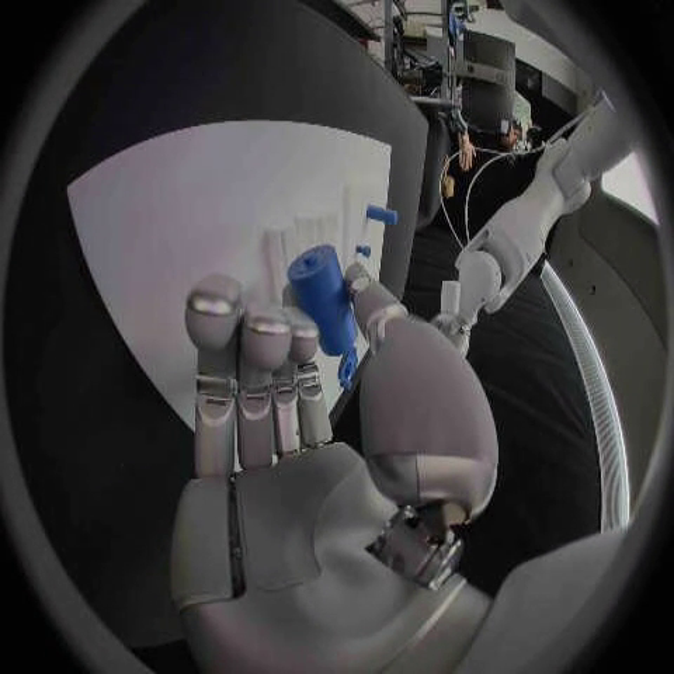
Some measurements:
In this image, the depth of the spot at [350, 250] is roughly 24.5 centimetres.
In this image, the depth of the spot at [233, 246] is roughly 11.9 centimetres.
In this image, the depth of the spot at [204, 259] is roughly 10.4 centimetres.
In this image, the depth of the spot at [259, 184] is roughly 11.5 centimetres.
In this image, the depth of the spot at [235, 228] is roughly 11.4 centimetres.
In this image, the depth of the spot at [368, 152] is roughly 20.7 centimetres.
